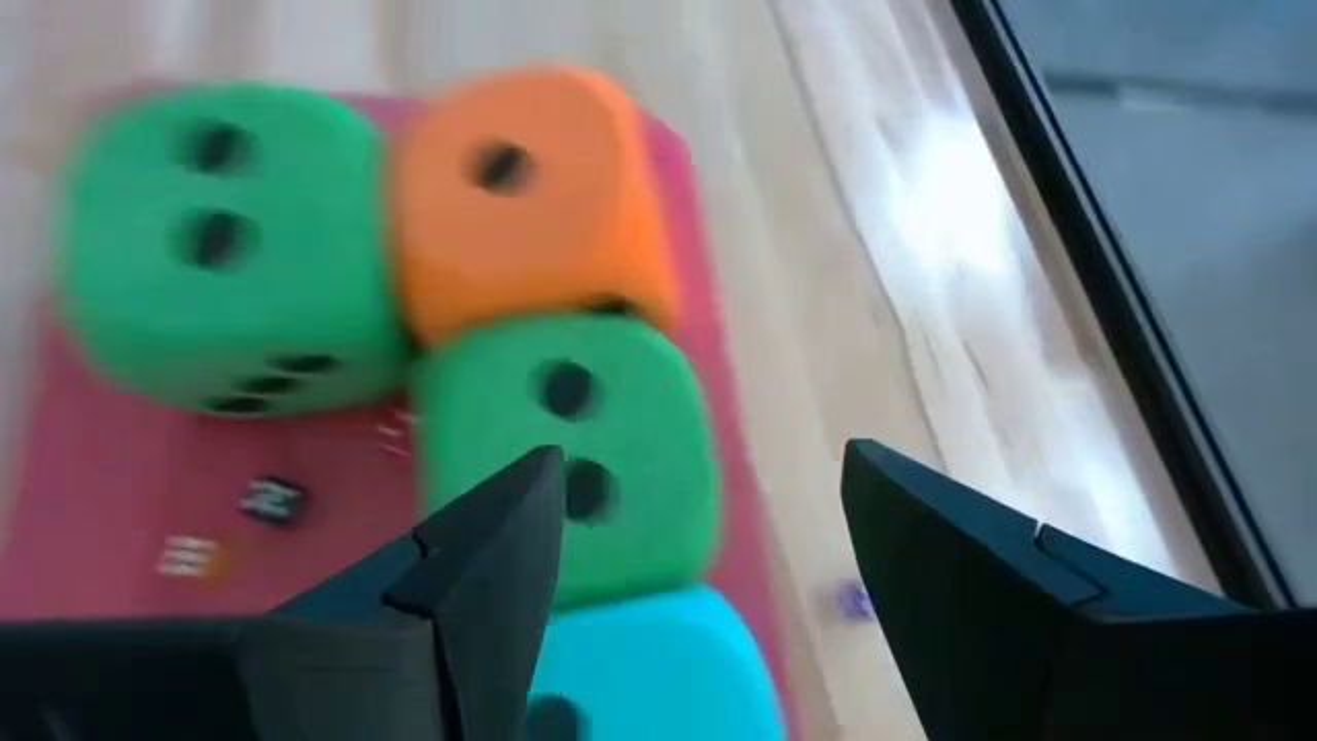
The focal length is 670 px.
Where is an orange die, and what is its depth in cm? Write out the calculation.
Pixel: (527, 202)
Endpoints: (394, 212), (659, 194)
Size in the image = √((659 − 394)² + (212 − 194)²) = 266 px
Physical size ≈ 7.6 cm
Depth = focal length × physical size / size in the image = 670 × 7.6 / 266 = 19.1 cm
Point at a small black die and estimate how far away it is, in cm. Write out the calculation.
Pixel: (272, 503)
Endpoints: (247, 487), (299, 513)
Size in the image = √((299 − 247)² + (513 − 487)²) = 58 px
Physical size ≈ 1.8 cm
Depth = focal length × physical size / size in the image = 670 × 1.8 / 58 = 20.8 cm
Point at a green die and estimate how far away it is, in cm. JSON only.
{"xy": [227, 295], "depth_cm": 16.8}
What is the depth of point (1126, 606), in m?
0.06
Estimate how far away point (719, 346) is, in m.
0.29
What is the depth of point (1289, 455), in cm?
160.5
